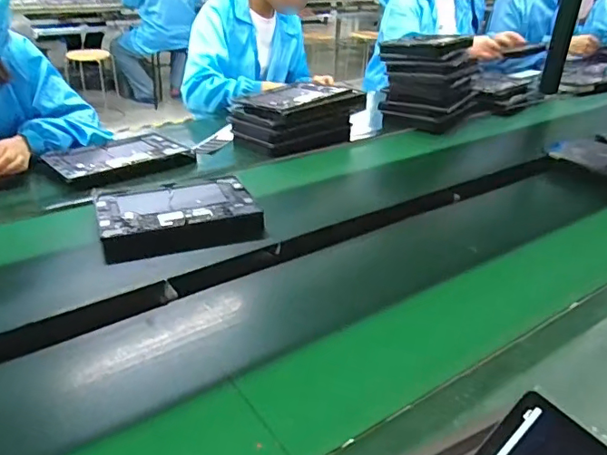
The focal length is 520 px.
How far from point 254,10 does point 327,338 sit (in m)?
1.36

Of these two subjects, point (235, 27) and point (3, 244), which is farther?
point (235, 27)

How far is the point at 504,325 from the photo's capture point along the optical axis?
657 mm

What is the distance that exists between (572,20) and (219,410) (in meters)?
1.62

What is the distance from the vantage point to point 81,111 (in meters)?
1.21

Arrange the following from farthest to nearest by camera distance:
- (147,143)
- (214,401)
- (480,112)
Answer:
(480,112), (147,143), (214,401)

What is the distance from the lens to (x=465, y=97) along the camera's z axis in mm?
1393

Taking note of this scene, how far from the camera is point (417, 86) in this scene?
1.34 metres

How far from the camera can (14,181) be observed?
1.00 metres

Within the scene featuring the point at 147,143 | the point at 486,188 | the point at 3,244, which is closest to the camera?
the point at 3,244

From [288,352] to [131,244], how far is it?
1.040 ft

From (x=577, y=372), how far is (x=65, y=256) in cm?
69.7

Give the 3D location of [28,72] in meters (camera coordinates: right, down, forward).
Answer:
(-0.596, -0.335, 1.120)

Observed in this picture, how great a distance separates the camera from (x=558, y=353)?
0.60 metres

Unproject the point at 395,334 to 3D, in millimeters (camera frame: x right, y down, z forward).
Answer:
(111, 131, 634)

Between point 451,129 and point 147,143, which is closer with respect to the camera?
point 147,143

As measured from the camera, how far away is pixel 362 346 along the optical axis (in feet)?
2.01

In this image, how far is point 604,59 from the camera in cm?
224.0

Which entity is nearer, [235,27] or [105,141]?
[105,141]

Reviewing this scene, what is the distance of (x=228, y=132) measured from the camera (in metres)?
1.26

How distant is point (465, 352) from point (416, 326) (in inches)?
2.60

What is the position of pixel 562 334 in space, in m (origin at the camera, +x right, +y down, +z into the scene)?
(0.311, 0.129, 0.631)

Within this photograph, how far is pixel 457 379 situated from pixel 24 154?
88.9 cm
